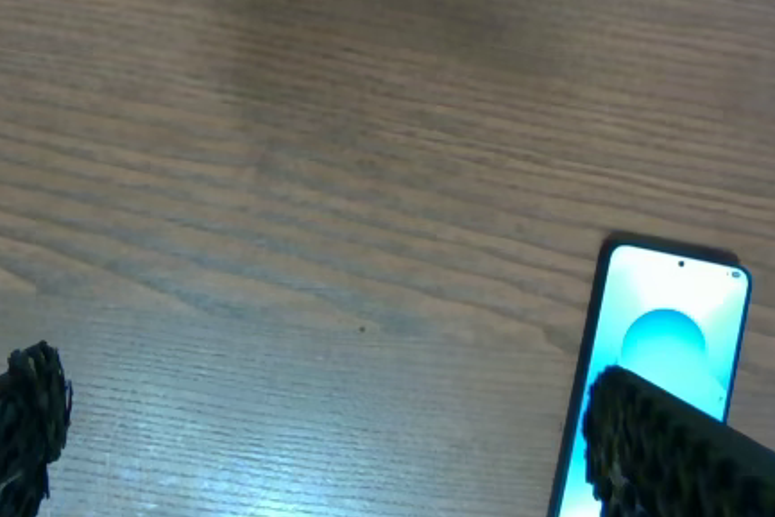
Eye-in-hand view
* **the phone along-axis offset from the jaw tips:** 0.154 meters.
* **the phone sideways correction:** Right: 0.165 meters.
